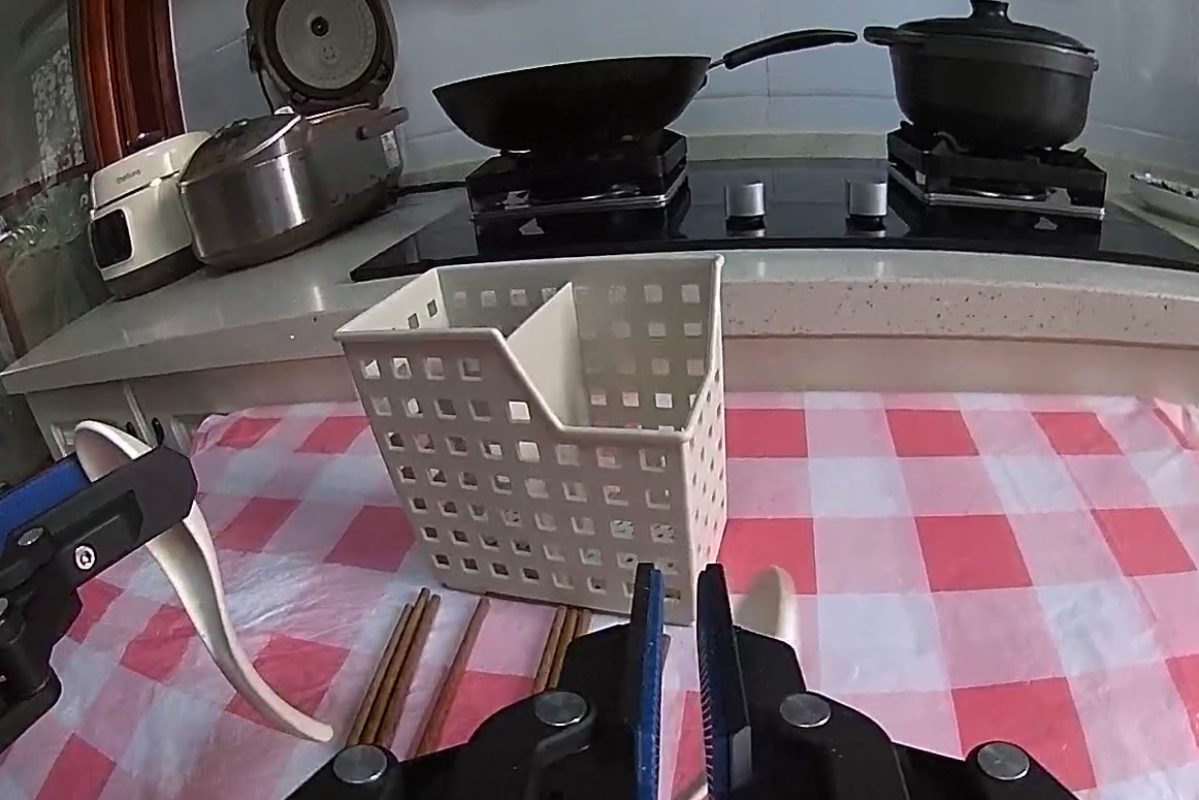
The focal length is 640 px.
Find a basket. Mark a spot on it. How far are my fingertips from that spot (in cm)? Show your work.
Where the fingertips would meet: pixel (676, 607), depth ≈ 12.9 cm
Basket: pixel (544, 407), depth ≈ 23.1 cm
Forward = object depth - fingertip depth = 23.1 - 12.9 = 10.2 cm
Right of the fingertips ≈ -4.8 cm
Down from the fingertips ≈ -4.5 cm
Distance = √(forward² + right² + down²) = √(10.2² + (-4.8)² + (-4.5)²) = 12.1 cm
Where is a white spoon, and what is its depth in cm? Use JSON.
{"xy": [183, 551], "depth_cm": 13.6}
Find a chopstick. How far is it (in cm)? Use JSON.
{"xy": [458, 663], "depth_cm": 27.1}
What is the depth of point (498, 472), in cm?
25.8
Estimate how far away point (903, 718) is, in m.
0.23
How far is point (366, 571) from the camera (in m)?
0.33
